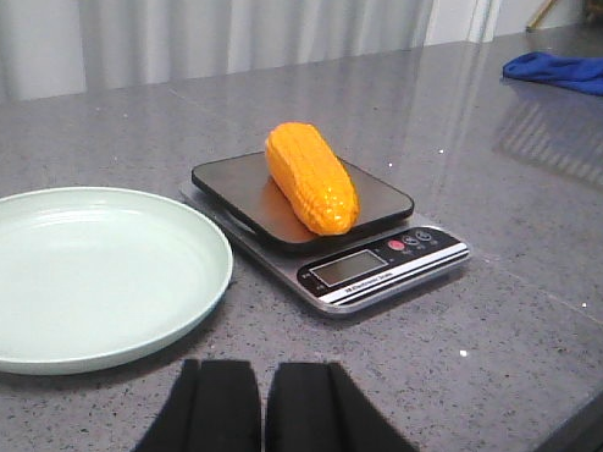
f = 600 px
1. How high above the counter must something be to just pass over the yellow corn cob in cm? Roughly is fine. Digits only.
7
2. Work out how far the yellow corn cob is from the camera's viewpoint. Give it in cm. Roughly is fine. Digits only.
41
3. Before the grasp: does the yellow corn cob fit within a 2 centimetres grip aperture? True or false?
false
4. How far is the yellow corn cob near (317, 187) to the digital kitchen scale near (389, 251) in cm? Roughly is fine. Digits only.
7
